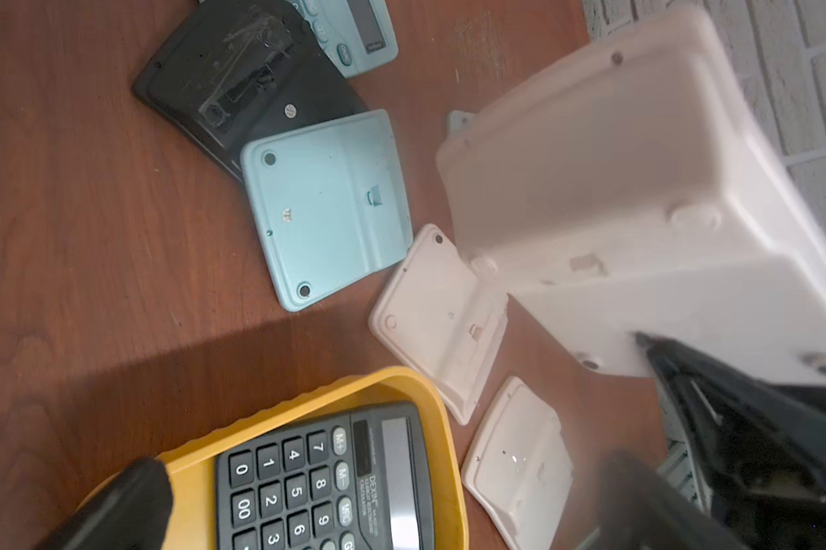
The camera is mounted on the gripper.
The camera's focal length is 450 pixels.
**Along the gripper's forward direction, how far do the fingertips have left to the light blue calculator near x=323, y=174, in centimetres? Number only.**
25.1

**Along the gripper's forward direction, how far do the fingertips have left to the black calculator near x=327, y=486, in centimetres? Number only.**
13.2

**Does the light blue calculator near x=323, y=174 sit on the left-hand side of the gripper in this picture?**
Yes

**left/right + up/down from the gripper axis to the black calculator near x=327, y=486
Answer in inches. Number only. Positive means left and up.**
1.6, -8.1

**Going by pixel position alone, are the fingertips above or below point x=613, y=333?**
Below

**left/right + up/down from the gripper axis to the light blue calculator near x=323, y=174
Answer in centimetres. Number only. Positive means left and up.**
4.8, -4.2

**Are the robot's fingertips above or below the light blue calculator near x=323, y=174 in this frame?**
Below

